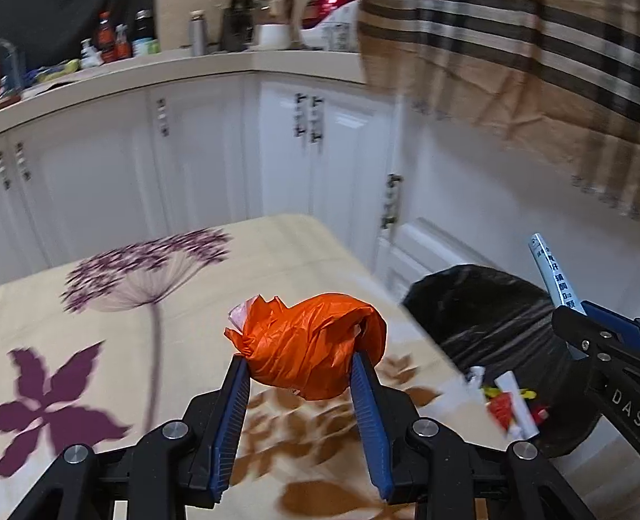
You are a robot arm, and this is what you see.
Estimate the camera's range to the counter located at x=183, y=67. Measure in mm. 797 millimeters
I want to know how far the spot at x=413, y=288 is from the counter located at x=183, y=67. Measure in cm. 86.2 centimeters
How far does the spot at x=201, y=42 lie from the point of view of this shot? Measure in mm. 1149 millimeters
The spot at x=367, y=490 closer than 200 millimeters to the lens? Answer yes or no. Yes
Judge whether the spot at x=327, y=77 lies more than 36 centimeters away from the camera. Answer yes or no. Yes
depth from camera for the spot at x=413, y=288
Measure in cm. 39.2 centimeters
